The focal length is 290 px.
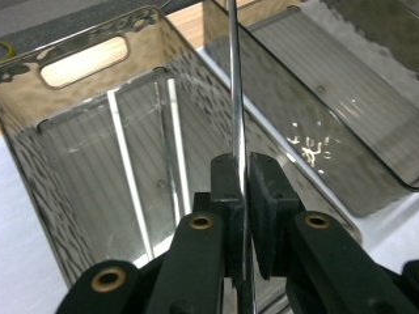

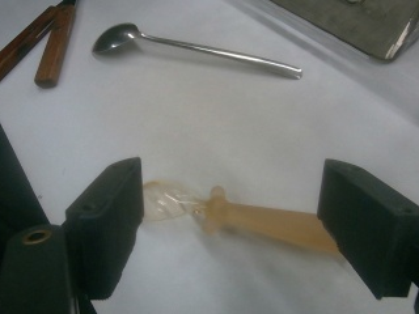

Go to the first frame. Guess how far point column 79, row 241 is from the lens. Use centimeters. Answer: ~21.7 cm
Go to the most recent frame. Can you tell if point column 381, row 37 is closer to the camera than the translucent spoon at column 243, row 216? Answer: no
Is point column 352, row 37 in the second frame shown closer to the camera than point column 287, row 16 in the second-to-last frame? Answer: yes
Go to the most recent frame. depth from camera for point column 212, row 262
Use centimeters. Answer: ~15.4 cm
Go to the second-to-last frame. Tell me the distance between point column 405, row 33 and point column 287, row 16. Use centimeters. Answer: ~14.4 cm
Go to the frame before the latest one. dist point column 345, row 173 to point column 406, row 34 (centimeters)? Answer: ~16.8 cm
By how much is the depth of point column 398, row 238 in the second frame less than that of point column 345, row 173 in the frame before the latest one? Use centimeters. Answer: 15.9 cm
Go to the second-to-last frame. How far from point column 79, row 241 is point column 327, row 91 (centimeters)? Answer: ~28.2 cm
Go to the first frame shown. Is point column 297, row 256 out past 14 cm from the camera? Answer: no
